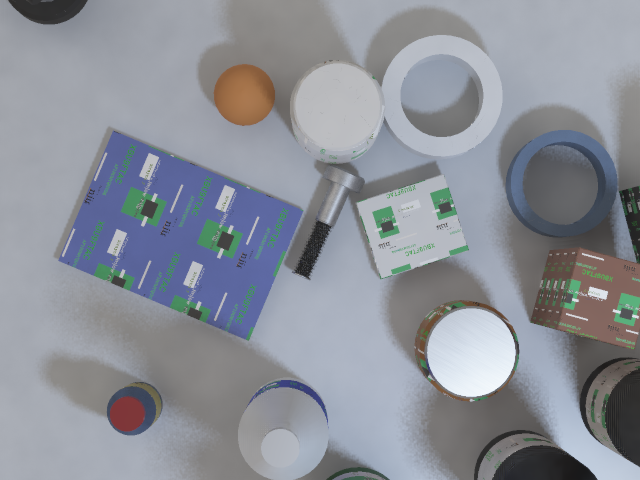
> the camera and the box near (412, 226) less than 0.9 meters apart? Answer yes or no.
no
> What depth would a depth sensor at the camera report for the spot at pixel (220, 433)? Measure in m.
1.76 meters
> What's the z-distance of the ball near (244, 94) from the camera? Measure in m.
1.71 meters
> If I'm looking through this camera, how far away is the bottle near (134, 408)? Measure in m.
1.65 meters
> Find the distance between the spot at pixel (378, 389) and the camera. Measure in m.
1.76 meters
